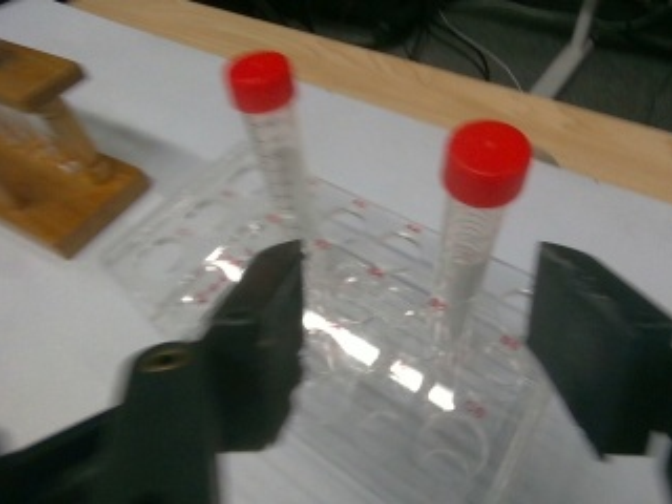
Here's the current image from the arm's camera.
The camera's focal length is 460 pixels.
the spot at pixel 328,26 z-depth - 155 cm.
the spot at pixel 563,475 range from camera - 17 cm.
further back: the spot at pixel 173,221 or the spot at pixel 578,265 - The spot at pixel 173,221.
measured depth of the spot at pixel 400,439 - 19 cm.
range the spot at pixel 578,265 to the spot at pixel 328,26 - 166 cm.
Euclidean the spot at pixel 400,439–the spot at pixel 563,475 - 7 cm.
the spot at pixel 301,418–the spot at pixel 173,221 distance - 10 cm.
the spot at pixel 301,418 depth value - 20 cm.
